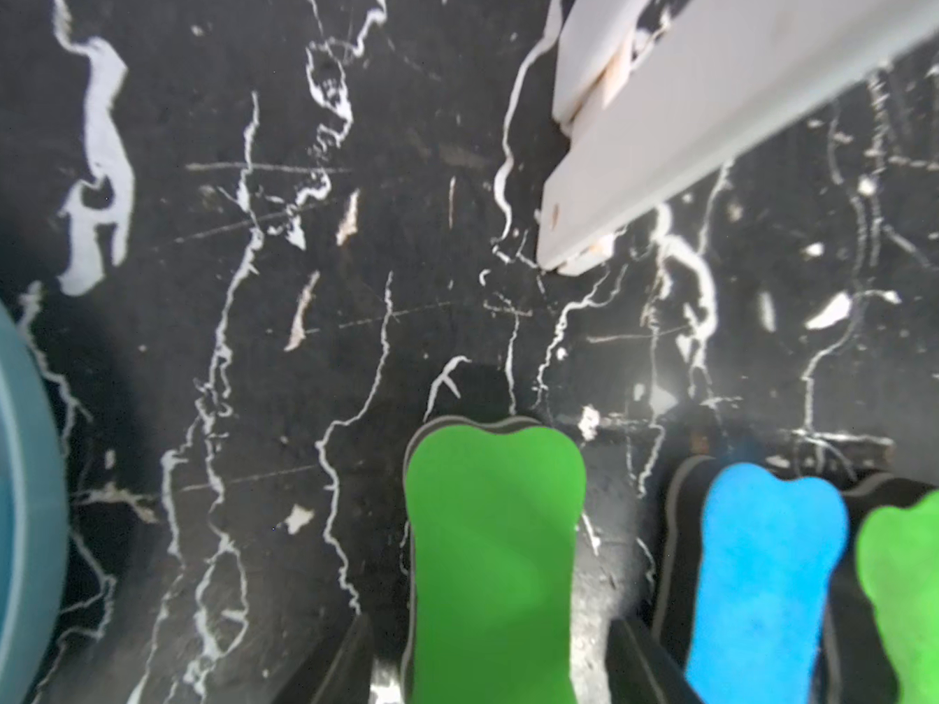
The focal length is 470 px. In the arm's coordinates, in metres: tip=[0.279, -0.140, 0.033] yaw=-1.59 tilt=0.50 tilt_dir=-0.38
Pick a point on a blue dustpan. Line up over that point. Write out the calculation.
Blue dustpan: pixel (6, 562)
Spot straight below the gripper: (491, 633)
Offset right in the image ≈ -0.092 m
Offset up in the image ≈ 0.017 m
Image right, in the arm's axes = (cos(yaw), sin(yaw)) = (cos(-1.59), sin(-1.59)) = (-0.019, -1.000)
Image up, in the arm's axes = (-sin(yaw), cos(yaw)) = (1.000, -0.019)
Move = offset right · image right + offset up · image up = -0.092 · (-0.019, -1.000) + 0.017 · (1.000, -0.019) = (0.019, 0.092) m
Target = tip + move = (0.279, -0.140) + (0.019, 0.092) = (0.298, -0.048) m
Distance to move = √(0.019² + 0.092²) = 0.094 m
Lined up before the move (within 0.02 m)? 0.094 ≥ 0.02, so no
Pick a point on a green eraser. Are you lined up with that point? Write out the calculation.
Green eraser: pixel (496, 489)
Spot straight below the gripper: (491, 633)
Offset right in the image ≈ 0.000 m
Offset up in the image ≈ 0.028 m
Image right, in the arm's axes = (cos(yaw), sin(yaw)) = (cos(-1.59), sin(-1.59)) = (-0.019, -1.000)
Image up, in the arm's axes = (-sin(yaw), cos(yaw)) = (1.000, -0.019)
Move = offset right · image right + offset up · image up = 0.000 · (-0.019, -1.000) + 0.028 · (1.000, -0.019) = (0.028, -0.001) m
Target = tip + move = (0.279, -0.140) + (0.028, -0.001) = (0.307, -0.141) m
Distance to move = √(0.028² + (-0.001)²) = 0.028 m
Lined up (within 0.02 m)? 0.028 ≥ 0.02, so no
